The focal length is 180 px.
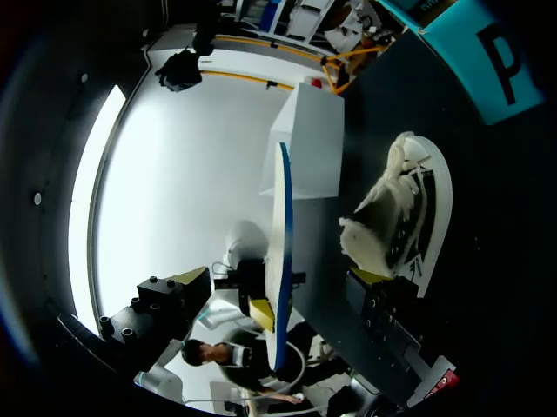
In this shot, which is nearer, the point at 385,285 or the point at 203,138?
the point at 385,285

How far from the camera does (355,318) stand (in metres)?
0.281

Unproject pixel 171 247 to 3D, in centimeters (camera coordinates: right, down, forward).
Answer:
(-98.1, 37.5, 145.3)

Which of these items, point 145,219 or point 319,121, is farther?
point 145,219

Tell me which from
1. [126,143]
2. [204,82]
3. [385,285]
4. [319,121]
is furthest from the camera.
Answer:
[204,82]

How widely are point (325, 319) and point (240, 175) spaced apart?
1.483 metres

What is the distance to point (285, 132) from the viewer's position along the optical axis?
2.493 ft

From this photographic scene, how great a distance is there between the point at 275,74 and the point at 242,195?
61.77 inches

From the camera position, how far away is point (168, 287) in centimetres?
7.0

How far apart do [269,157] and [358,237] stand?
2.045 feet

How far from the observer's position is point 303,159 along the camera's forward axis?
0.410 m

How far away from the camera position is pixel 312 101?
41.6cm

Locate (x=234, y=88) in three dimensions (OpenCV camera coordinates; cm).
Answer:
(-50.3, -133.5, 172.8)

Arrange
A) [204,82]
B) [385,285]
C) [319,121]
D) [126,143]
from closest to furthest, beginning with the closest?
[385,285]
[319,121]
[126,143]
[204,82]

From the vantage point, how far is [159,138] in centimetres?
148.3

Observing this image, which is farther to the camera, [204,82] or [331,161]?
[204,82]

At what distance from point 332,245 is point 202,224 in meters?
1.390

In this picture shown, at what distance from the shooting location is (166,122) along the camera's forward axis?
59.44 inches

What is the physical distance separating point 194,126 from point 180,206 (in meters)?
0.809

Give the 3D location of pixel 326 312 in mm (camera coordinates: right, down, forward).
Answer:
(115, 255, 379)

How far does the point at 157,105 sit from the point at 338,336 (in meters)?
2.346

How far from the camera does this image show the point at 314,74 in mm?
1764

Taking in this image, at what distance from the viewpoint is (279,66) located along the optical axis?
5.591ft
